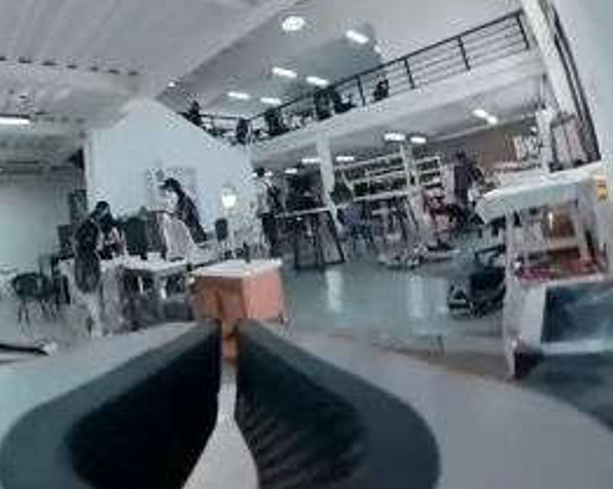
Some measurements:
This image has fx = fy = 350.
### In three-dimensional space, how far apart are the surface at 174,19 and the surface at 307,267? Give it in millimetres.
3426 millimetres

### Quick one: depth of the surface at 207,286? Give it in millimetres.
2756 millimetres

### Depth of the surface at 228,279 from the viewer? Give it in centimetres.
258.7 centimetres

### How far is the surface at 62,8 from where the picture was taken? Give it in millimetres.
1824 millimetres

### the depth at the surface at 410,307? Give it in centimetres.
283.1 centimetres

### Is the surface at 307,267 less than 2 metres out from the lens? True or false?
False

